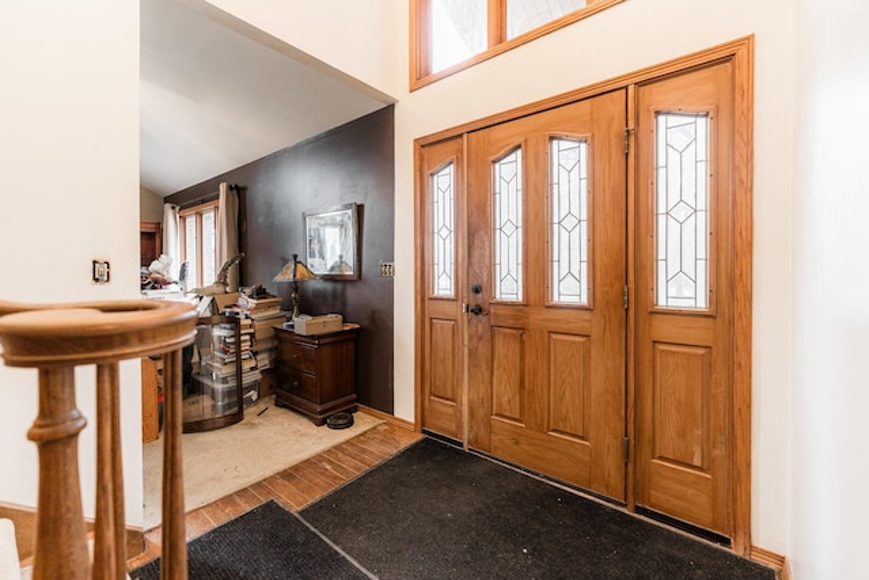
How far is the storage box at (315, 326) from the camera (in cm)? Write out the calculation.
Opposite edges: (293, 325), (343, 323)
Actual size ≈ 38.7 cm
Size in pixels = sqrt((343 - 293)^2 + (325 - 323)^2) = 50 px
Focal length ≈ 390 px
Depth = focal length * actual size / size in pixels = 390 * 38.7 / 50 = 301.9 cm
